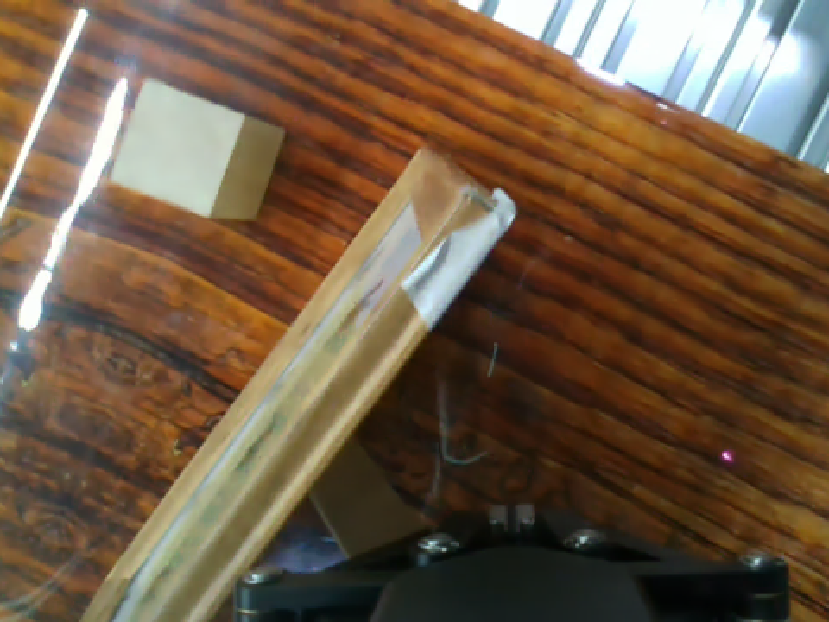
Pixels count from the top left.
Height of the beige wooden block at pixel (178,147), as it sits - 61mm.
